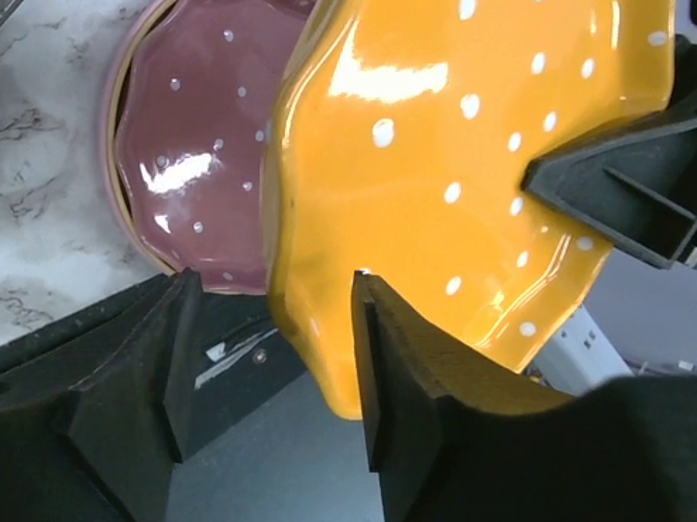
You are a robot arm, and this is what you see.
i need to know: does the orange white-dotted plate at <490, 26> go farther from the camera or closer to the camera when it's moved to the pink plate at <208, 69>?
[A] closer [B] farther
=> [B] farther
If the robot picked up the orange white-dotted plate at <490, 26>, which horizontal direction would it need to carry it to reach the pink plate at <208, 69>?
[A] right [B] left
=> [B] left
